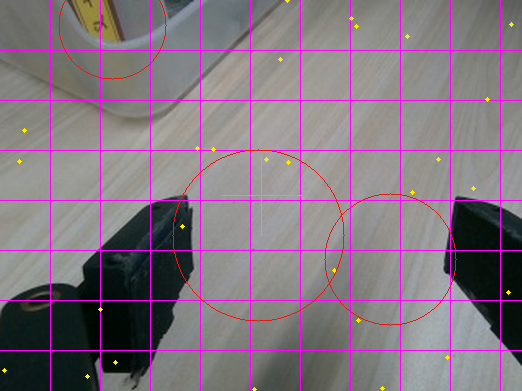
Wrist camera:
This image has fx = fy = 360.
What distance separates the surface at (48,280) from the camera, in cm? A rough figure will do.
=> 15
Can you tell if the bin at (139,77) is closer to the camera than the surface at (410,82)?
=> Yes.
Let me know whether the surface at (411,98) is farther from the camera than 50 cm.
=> No.
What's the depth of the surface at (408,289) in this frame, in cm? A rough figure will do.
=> 15
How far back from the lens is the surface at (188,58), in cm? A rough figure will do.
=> 18
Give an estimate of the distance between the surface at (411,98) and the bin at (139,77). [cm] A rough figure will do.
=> 15
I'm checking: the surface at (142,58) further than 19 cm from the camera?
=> No.
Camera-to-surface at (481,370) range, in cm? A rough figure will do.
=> 13
